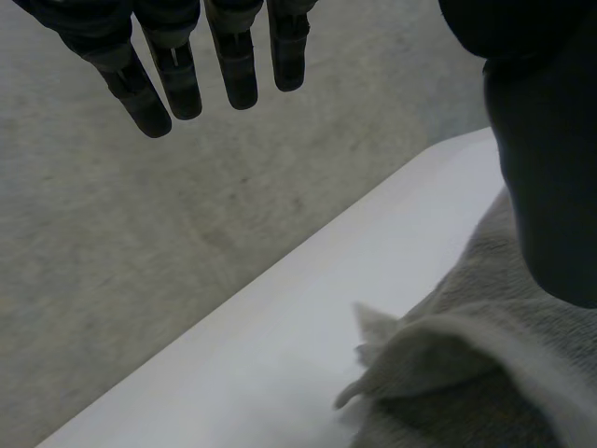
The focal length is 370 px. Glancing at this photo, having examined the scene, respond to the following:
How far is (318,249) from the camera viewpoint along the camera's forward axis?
665 mm

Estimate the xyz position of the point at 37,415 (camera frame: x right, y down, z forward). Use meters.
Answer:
(-0.374, 0.270, 0.519)

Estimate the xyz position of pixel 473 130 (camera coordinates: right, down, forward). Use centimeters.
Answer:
(50.8, -28.3, 106.4)

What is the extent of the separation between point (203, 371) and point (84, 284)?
0.820ft

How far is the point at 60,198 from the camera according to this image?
54.6 cm

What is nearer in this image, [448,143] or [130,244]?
[130,244]

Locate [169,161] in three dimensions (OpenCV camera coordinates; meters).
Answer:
(-0.224, -0.114, 0.629)

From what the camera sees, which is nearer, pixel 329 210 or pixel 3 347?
pixel 3 347

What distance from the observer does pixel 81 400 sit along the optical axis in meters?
0.545

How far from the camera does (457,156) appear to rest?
73.9 cm

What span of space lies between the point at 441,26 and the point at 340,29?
0.372 meters

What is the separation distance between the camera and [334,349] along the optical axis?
361 mm

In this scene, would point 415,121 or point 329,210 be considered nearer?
point 329,210

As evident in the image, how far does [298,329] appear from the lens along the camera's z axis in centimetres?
43.1

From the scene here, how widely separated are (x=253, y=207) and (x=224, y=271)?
13.2 centimetres

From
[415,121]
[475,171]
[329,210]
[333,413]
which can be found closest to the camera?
[333,413]

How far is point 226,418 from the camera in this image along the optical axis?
34.8cm

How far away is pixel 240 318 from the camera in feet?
1.803

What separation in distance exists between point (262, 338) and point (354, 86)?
633 millimetres

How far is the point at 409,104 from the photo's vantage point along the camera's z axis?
93.7 centimetres

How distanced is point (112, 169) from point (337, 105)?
0.486 meters

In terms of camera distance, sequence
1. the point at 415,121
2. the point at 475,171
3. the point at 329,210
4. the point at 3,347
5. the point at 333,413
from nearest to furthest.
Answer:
the point at 333,413 → the point at 3,347 → the point at 475,171 → the point at 329,210 → the point at 415,121

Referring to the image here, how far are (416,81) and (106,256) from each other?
0.837m
